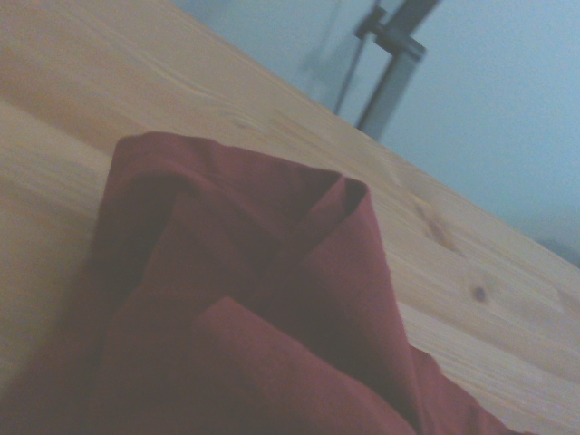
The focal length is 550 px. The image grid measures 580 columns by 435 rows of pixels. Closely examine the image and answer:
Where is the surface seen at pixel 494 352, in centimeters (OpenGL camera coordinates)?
(16.0, -9.9, -42.7)

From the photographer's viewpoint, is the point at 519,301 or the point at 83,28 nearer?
the point at 83,28

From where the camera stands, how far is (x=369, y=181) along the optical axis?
45.4 cm

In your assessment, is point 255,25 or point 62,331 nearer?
point 62,331

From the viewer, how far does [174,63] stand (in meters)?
0.379

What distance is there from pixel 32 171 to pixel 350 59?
1.675 feet

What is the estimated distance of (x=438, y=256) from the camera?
0.456 metres

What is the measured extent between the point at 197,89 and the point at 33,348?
0.706ft

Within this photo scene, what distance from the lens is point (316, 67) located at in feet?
2.327

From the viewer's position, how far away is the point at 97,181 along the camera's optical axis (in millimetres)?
288

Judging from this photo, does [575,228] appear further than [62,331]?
Yes

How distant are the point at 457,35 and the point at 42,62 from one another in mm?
513

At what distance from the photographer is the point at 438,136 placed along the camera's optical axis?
78.0 cm

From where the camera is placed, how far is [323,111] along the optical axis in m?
0.472

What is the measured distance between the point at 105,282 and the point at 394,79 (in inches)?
15.73

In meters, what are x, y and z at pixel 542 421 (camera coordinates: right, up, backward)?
(0.190, -0.148, -0.413)

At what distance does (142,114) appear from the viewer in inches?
13.15
